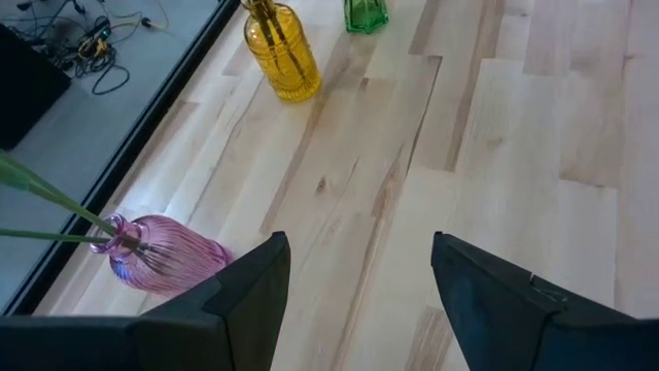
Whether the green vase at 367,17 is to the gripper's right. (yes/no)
Yes

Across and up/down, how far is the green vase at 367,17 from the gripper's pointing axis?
34 mm to the right / 118 mm up

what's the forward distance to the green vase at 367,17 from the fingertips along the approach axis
389 mm

